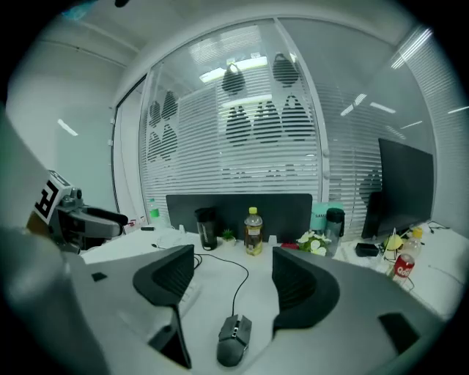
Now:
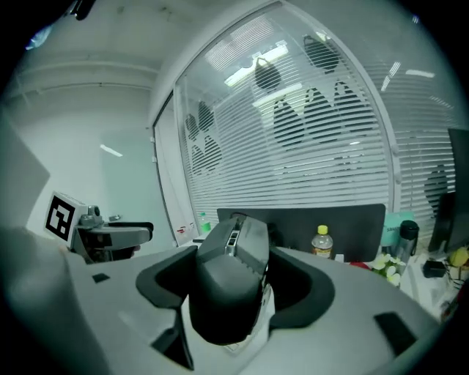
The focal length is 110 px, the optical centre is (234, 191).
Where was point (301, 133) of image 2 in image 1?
[248, 133]
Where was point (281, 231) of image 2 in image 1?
[222, 215]
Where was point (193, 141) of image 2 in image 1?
[153, 128]
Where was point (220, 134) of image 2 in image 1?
[179, 124]
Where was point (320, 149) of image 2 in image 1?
[261, 147]
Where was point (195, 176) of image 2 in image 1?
[148, 163]
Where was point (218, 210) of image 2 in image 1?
[167, 197]
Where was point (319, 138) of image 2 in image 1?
[262, 138]
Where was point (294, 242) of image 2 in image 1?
[234, 224]
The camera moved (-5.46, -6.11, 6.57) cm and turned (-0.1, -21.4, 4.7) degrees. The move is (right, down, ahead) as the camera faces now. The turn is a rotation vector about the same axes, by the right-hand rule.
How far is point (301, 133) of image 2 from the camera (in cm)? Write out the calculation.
In image 1: (248, 133)
Lens distortion: too large to triangulate
Depth by eye ≈ 38.9 cm
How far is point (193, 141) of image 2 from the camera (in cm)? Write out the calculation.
In image 1: (153, 128)
Lens distortion: too large to triangulate
Depth by eye ≈ 85.4 cm
